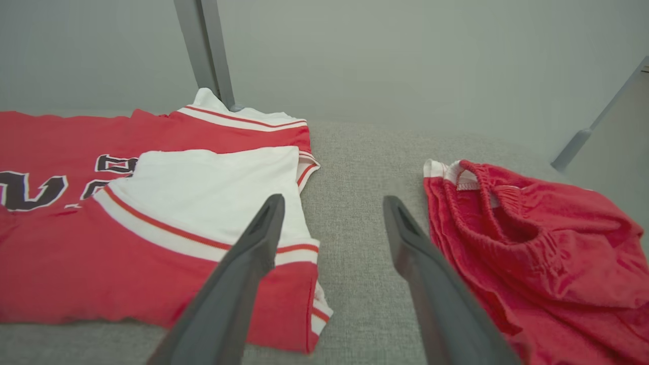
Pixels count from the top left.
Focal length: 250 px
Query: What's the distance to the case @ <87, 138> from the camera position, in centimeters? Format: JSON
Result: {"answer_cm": null}
Query: Point to a grey post, then give the depth in centimeters. Format: JSON
Result: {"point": [205, 51], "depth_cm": 50.8}
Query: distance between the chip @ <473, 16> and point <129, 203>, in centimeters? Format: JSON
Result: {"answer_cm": null}
